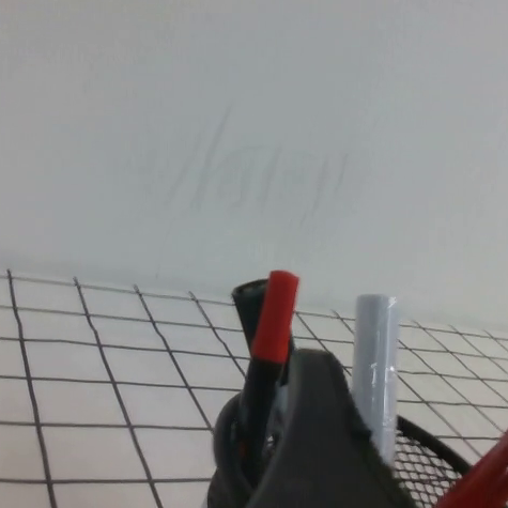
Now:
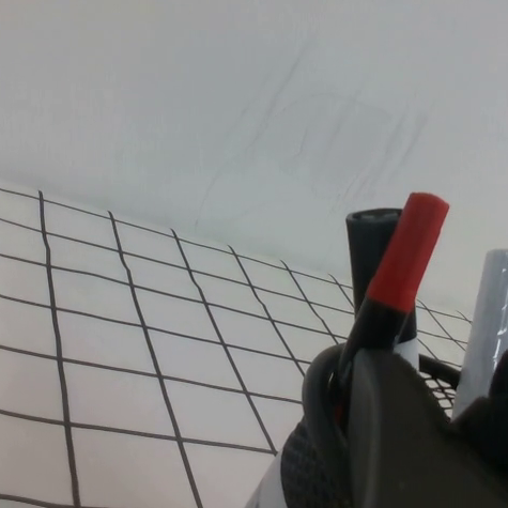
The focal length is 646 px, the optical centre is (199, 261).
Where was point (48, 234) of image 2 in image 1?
[19, 310]
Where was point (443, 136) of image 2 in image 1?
[365, 169]
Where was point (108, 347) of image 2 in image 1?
[81, 406]
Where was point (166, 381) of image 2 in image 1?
[136, 430]
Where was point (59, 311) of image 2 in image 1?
[34, 380]
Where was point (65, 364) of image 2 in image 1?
[43, 428]
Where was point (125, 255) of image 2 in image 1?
[92, 317]
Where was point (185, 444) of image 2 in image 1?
[156, 484]
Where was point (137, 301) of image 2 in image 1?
[105, 359]
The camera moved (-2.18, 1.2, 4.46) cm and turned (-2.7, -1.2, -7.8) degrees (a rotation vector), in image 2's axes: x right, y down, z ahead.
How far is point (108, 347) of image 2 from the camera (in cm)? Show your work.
In image 1: (81, 406)
Lens distortion: small
Without the rotation = (81, 406) rotated by (2.7, 1.2, 7.8) degrees = (80, 358)
Parallax in x = 80 - 108 = -28 px
Pixels from centre = 80 - 199 = -119 px
Depth = (focal length · move right - pixels from centre · move ahead) / parallax = (646 · (-2.18) - (-119) · 4.46) / (-28) = (-1408.28 - (-530.74)) / (-28) = -877.54 / (-28) = 31.3 cm
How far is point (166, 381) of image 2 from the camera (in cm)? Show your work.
In image 1: (136, 430)
Lens distortion: small
Without the rotation = (136, 430) rotated by (2.7, 1.2, 7.8) degrees = (130, 389)
Parallax in x = 130 - 166 = -36 px
Pixels from centre = 130 - 199 = -69 px
Depth = (focal length · move right - pixels from centre · move ahead) / parallax = (646 · (-2.18) - (-69) · 4.46) / (-36) = (-1408.28 - (-307.74)) / (-36) = -1100.54 / (-36) = 30.6 cm
